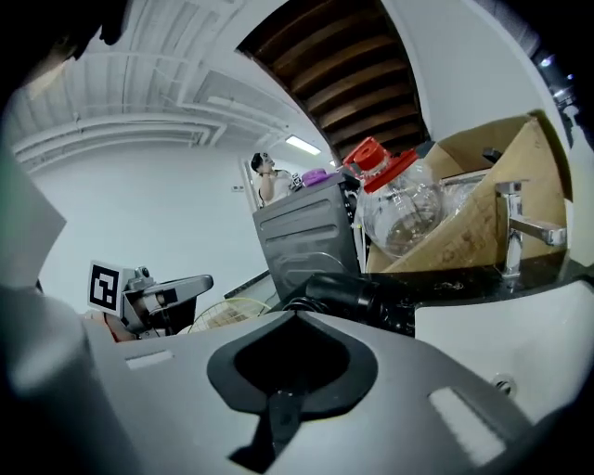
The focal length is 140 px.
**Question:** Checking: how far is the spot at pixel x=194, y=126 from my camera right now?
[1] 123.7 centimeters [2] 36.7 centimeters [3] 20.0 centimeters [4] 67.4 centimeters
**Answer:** 1

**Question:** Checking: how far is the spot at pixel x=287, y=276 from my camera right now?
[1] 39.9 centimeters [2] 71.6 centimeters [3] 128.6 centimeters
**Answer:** 2

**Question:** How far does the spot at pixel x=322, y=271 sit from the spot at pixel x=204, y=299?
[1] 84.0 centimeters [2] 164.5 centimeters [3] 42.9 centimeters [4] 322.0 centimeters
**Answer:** 2

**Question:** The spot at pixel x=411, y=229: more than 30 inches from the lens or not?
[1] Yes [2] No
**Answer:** 2

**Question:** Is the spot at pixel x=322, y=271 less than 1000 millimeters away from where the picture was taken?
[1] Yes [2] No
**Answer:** 1

